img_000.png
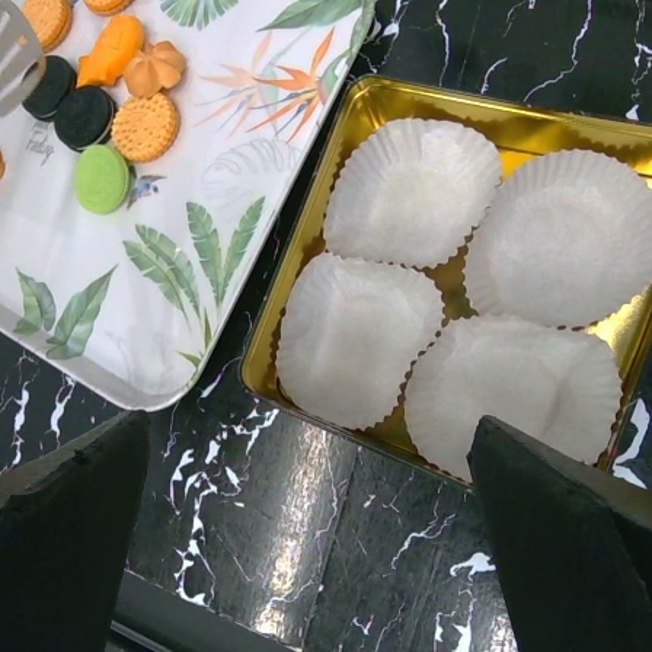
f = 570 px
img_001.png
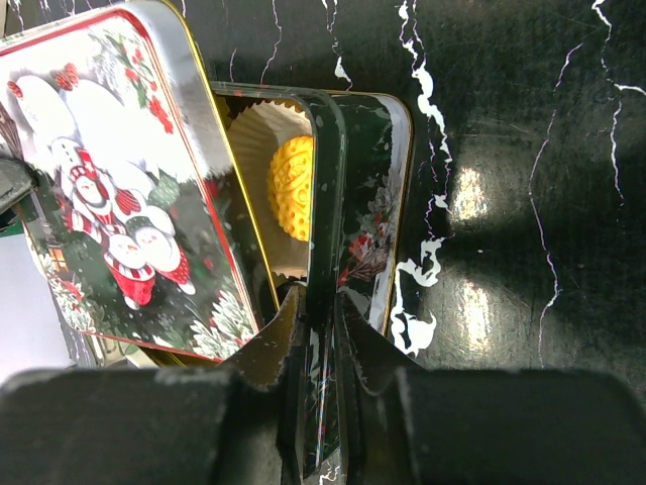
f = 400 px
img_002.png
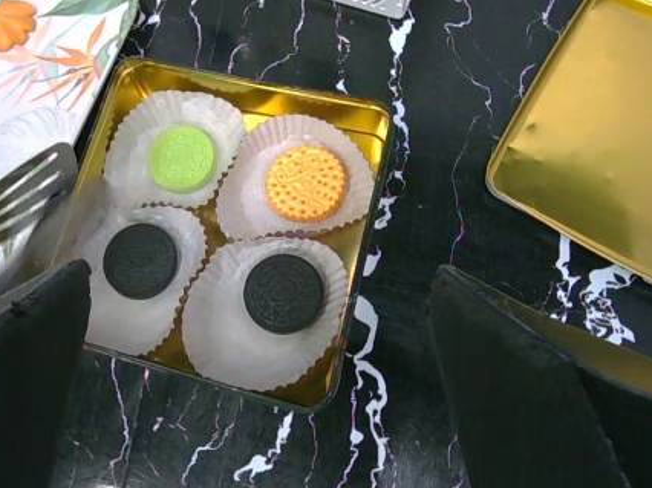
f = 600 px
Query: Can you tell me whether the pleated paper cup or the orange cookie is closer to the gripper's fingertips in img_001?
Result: the orange cookie
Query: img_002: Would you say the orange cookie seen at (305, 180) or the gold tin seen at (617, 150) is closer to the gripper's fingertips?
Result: the orange cookie
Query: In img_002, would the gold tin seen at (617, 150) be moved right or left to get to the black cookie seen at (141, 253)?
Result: left
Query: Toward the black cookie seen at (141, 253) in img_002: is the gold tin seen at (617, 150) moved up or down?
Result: down
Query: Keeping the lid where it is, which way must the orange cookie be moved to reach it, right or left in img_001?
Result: left
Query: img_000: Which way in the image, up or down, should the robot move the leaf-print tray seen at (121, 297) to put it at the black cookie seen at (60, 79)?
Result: up
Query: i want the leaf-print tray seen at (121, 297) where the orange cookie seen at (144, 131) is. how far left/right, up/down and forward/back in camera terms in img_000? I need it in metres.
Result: right: 0.016 m, up: 0.108 m and back: 0.004 m
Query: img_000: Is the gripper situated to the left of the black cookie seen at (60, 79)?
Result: no
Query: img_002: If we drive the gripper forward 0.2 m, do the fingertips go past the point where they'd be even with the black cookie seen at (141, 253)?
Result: yes
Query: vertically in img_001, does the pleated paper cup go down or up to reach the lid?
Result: down
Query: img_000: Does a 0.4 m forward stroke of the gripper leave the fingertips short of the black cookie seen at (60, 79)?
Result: no
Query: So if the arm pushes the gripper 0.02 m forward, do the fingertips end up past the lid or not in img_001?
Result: no
